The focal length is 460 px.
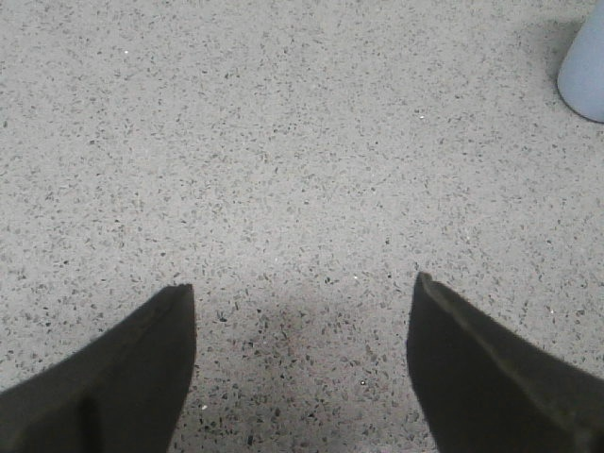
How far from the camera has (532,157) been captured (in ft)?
0.95

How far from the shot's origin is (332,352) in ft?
0.74

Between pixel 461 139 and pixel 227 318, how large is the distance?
178 mm

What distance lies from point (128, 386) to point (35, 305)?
171 millimetres

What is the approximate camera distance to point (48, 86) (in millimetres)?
273

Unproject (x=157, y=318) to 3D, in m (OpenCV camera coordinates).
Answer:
(-0.029, 0.023, 0.093)

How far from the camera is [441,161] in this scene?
281 millimetres

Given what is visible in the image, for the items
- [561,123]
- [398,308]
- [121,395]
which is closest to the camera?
[121,395]

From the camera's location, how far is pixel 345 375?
0.731ft

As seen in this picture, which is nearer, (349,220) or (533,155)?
(349,220)

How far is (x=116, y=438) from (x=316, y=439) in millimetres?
154

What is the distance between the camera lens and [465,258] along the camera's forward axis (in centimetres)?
25.5

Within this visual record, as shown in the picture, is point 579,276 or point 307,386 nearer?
point 307,386

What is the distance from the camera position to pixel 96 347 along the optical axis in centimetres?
8.2

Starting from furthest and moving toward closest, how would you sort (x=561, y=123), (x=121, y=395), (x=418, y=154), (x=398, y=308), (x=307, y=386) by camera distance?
(x=561, y=123)
(x=418, y=154)
(x=398, y=308)
(x=307, y=386)
(x=121, y=395)

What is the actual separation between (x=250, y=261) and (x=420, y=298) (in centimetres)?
14.4

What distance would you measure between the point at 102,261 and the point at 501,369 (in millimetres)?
205

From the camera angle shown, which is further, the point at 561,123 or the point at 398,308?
the point at 561,123

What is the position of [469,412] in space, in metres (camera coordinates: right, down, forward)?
(0.031, 0.038, 0.086)

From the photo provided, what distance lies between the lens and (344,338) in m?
0.23

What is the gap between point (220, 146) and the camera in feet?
0.88

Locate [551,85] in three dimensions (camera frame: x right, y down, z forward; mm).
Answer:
(169, -82, 317)

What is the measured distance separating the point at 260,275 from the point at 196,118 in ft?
0.34
